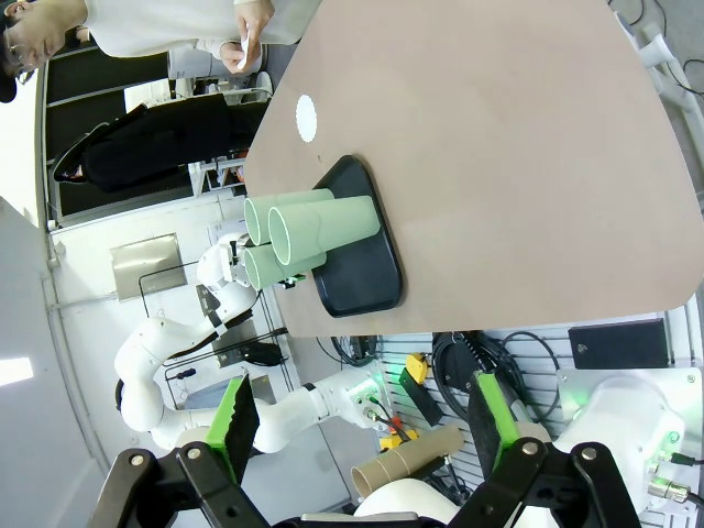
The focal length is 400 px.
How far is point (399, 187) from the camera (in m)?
0.555
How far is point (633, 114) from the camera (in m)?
0.247
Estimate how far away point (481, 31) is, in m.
0.349
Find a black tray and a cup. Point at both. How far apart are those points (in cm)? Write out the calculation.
Black tray: pixel (360, 281), depth ≈ 73.1 cm
Cup: pixel (304, 230), depth ≈ 54.6 cm
Gap in the image plane ≈ 10.9 cm
Depth gap = 73.1 - 54.6 = 18.5 cm
Straight-line distance = √(gap in the image plane² + depth gap²) = √(10.9² + 18.5²) = 21.5 cm
